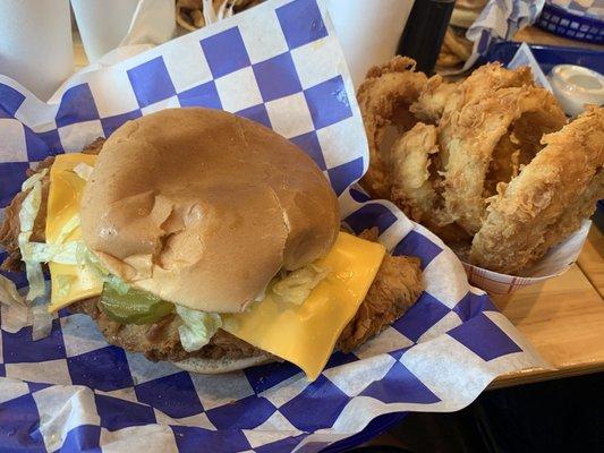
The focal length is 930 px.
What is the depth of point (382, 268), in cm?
44.5
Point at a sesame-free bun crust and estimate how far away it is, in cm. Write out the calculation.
Position in the image: (205, 208)
Endpoints: (83, 197), (339, 220)
Size in pixels = √((339 - 83)² + (220 - 197)²) = 257 px
True size ≈ 11.1 cm
Depth = focal length · true size / size in pixels = 930 · 11.1 / 257 = 40.2 cm
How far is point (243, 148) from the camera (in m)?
0.44
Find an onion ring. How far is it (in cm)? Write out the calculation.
Position in the image: (484, 143)
Endpoints: (445, 206), (530, 86)
Size in pixels = √((530 - 445)² + (206 - 86)²) = 147 px
True size ≈ 7.3 cm
Depth = focal length · true size / size in pixels = 930 · 7.3 / 147 = 46.2 cm
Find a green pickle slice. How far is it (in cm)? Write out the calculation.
Position in the image: (133, 305)
Endpoints: (101, 299), (172, 312)
Size in pixels = √((172 - 101)² + (312 - 299)²) = 72 px
True size ≈ 3.2 cm
Depth = focal length · true size / size in pixels = 930 · 3.2 / 72 = 41.3 cm
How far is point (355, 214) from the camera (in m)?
0.50
